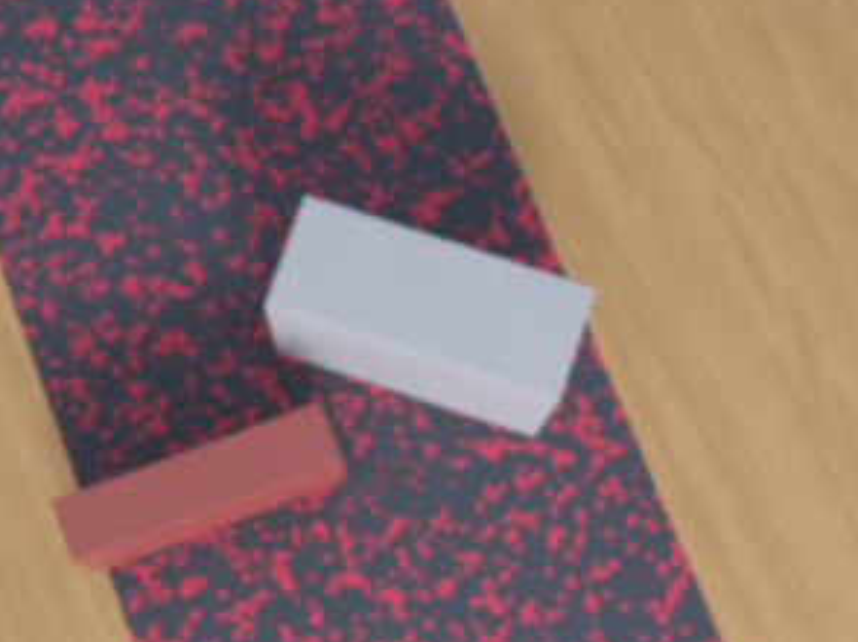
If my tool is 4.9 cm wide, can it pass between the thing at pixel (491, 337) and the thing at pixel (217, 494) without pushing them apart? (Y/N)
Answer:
N
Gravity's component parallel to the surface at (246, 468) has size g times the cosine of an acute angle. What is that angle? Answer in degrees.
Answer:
90
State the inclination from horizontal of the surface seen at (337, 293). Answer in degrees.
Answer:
0
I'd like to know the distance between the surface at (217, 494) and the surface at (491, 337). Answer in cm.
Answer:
13.5
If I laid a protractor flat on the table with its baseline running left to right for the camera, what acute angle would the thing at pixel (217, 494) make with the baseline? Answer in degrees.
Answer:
21
